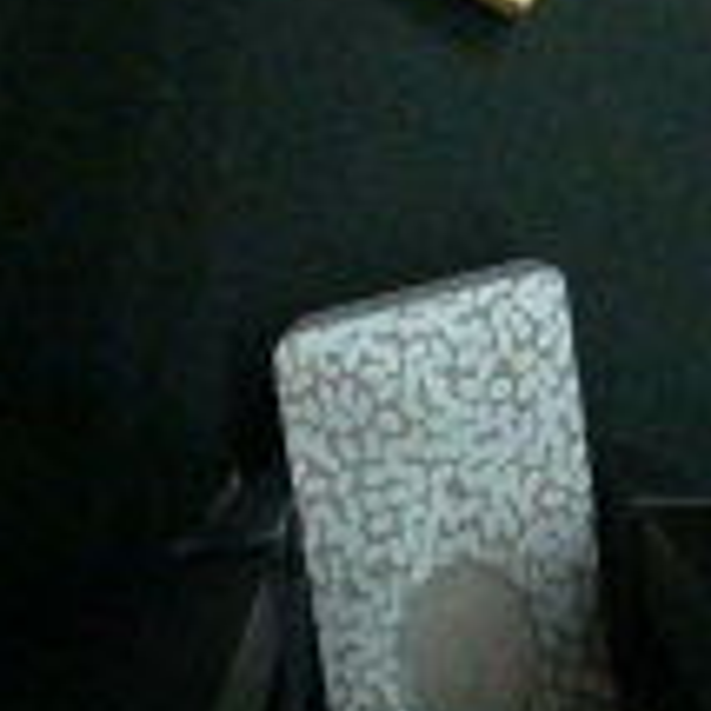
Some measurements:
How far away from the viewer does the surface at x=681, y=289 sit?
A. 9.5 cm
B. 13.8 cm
B
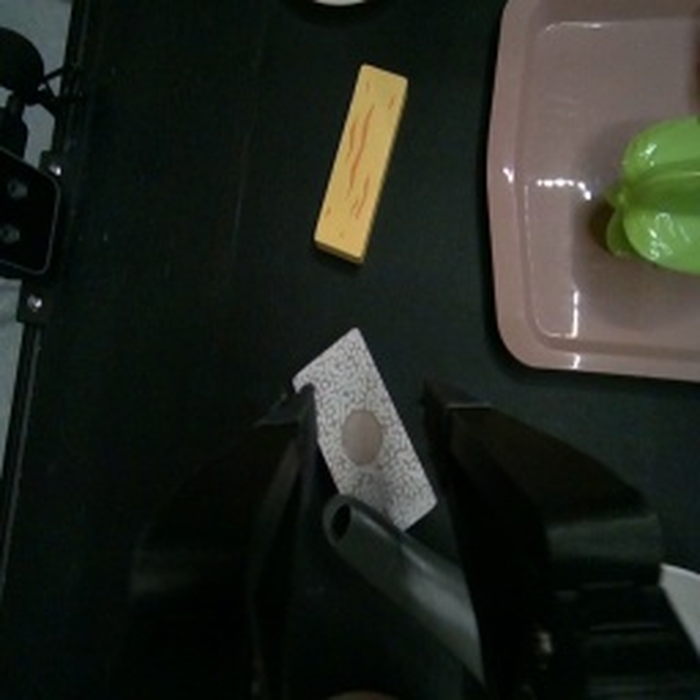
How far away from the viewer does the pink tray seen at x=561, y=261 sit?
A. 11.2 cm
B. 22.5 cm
B
